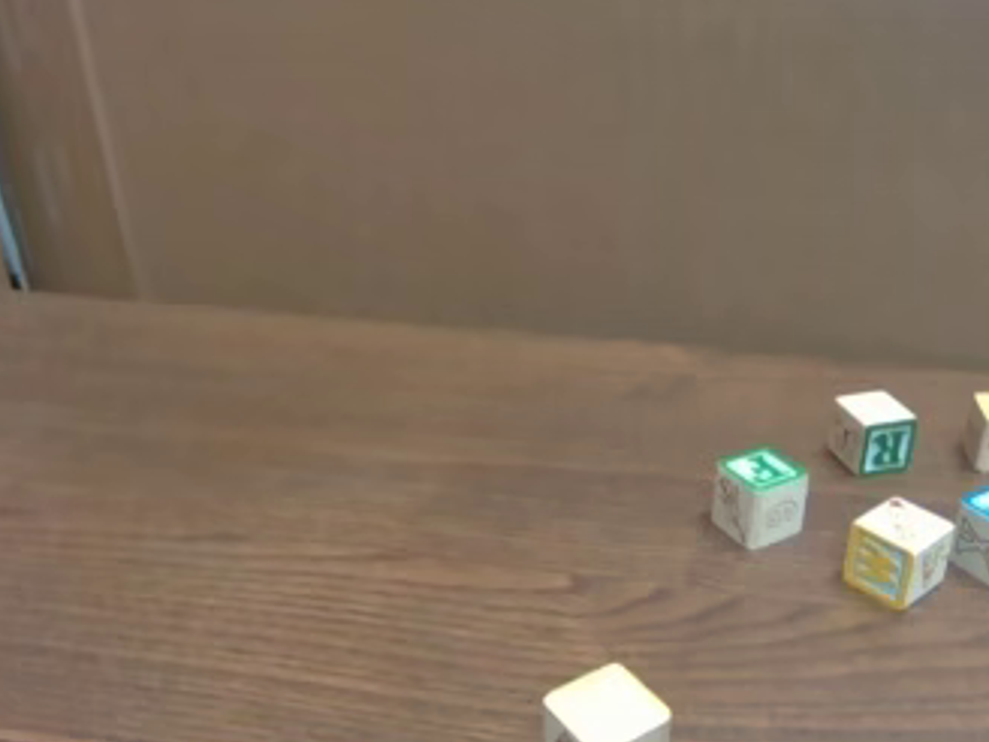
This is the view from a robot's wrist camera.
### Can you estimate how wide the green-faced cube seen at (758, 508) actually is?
I'd estimate 0.040 metres.

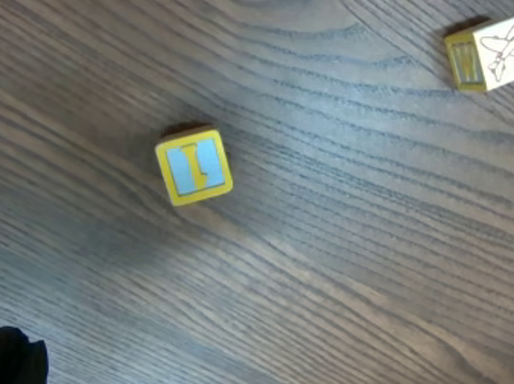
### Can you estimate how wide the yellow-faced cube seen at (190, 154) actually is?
I'd estimate 0.029 metres.

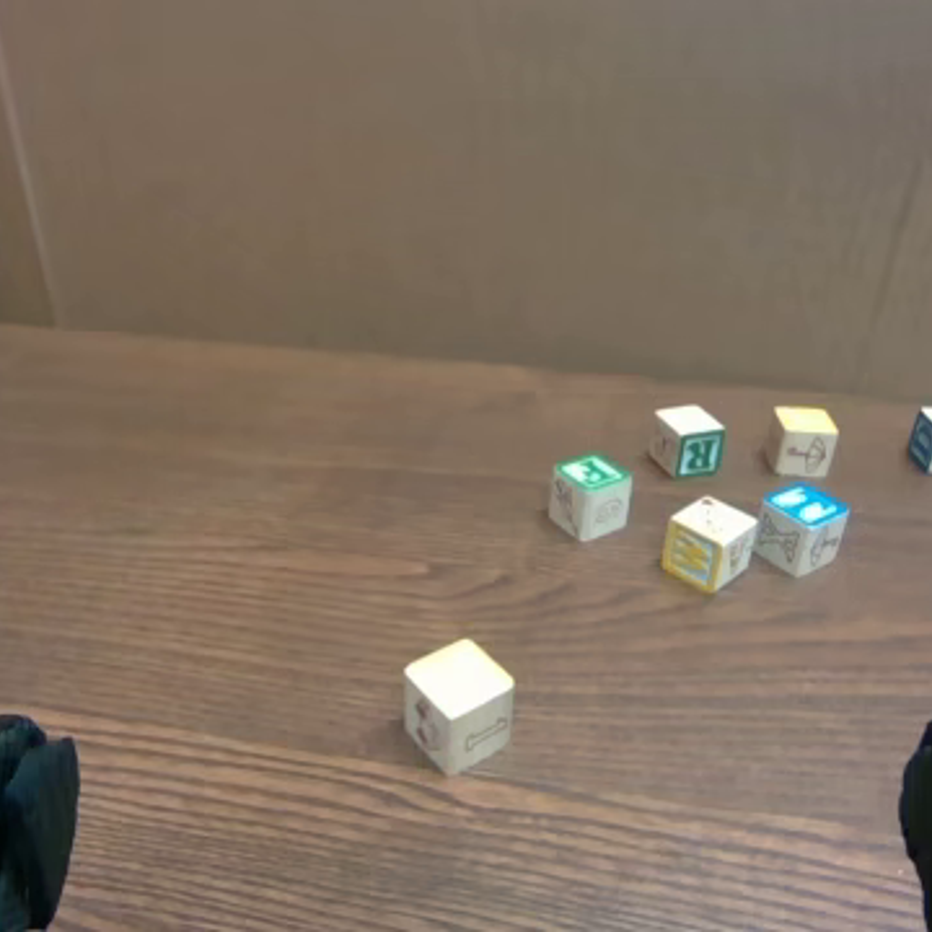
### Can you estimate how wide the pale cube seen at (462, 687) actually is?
I'd estimate 0.044 metres.

